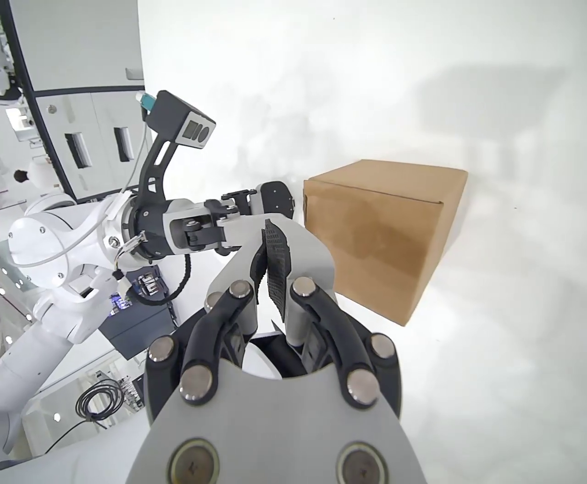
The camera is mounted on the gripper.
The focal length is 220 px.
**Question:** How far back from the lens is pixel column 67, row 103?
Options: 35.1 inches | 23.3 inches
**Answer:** 23.3 inches

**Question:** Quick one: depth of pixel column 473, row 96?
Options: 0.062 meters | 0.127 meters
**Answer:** 0.127 meters

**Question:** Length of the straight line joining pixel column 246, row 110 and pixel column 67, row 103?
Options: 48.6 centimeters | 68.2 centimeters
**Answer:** 68.2 centimeters

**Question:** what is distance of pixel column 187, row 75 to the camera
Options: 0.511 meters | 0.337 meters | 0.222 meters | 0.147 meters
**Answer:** 0.337 meters

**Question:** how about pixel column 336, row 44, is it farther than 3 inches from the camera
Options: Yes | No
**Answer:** Yes

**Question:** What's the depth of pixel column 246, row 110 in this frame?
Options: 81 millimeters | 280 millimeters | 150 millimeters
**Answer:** 280 millimeters

